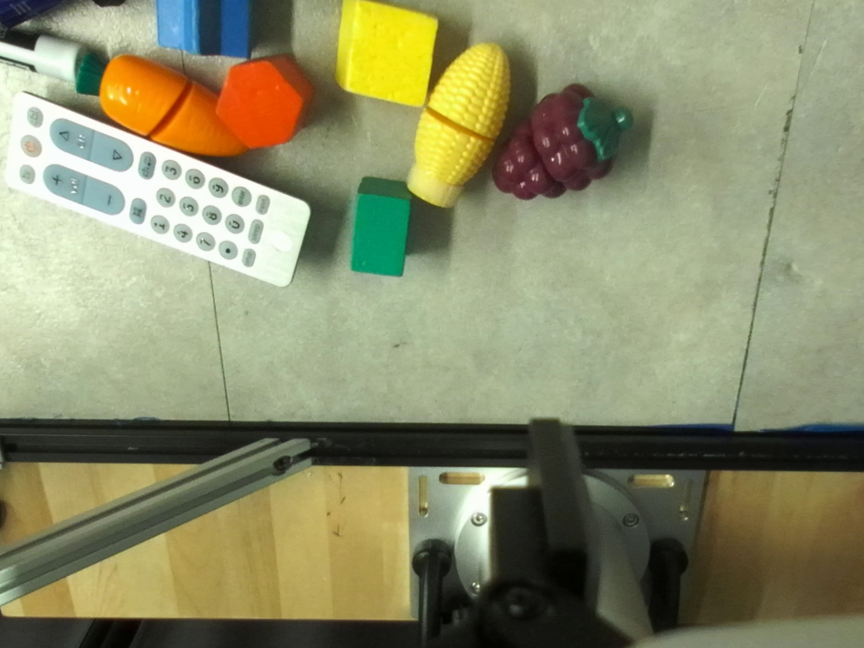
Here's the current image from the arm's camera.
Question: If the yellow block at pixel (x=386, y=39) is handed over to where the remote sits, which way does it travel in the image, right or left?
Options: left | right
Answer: left

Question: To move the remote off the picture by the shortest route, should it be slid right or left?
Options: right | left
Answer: left

